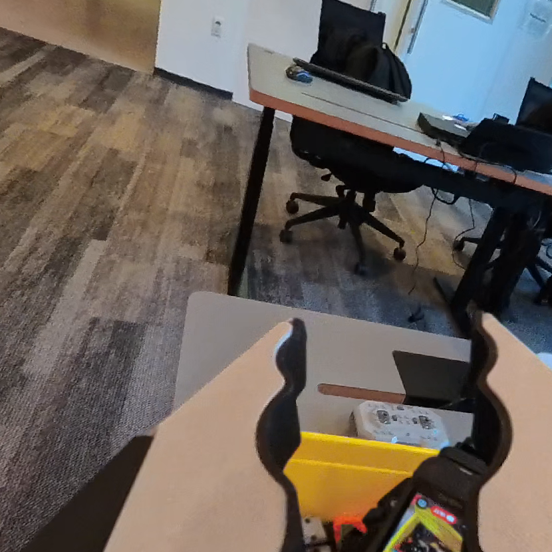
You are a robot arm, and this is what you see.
In the real scene, the surface at [62, 537] and the surface at [474, 305] are separated by 266.2 cm, point to point.
The surface at [62, 537] appears at a camera distance of 7.8 cm.
Measured in 3D, the distance from the surface at [0, 469] to the surface at [99, 525] is 138.1 cm.
The scene depth at the surface at [474, 305] is 252.9 cm.
The surface at [99, 525] sits 7.9 cm from the camera.
